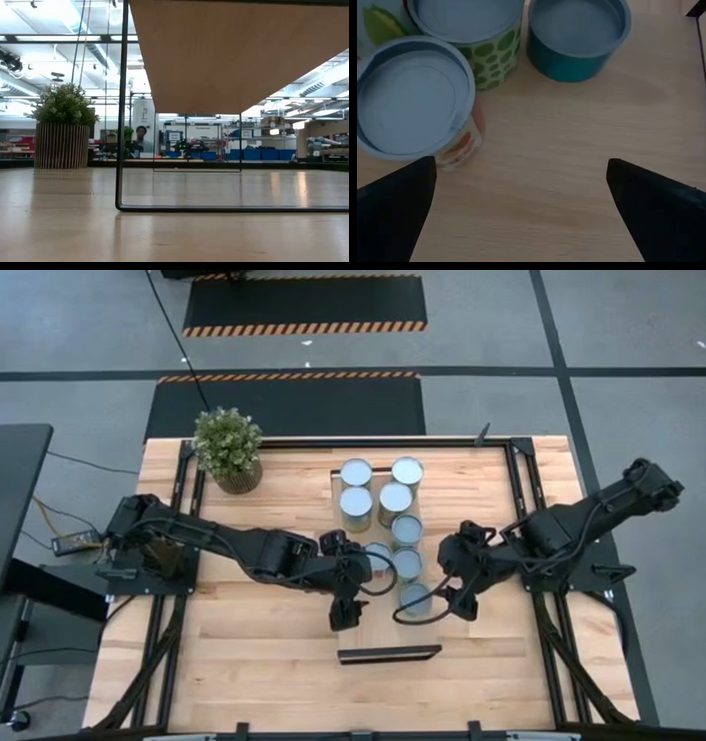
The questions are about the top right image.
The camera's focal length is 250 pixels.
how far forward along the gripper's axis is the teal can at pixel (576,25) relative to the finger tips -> Along the tool axis, the teal can at pixel (576,25) sits beyond the tool tip by 8.3cm.
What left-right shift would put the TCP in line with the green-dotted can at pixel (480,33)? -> The lateral shift required before the jaws line up with the green-dotted can at pixel (480,33) is 2.4cm left.
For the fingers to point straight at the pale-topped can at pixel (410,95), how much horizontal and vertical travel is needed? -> For the TCP to aim directly at the pale-topped can at pixel (410,95), the required in-plane correction is 5.7cm left and 2.8cm up.
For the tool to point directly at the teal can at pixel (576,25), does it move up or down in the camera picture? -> The gripper, to aim squarely at the teal can at pixel (576,25), must move in the image up.
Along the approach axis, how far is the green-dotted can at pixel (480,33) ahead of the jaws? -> Measured along the approach axis, the fingertips are short of the green-dotted can at pixel (480,33) by 4.9cm.
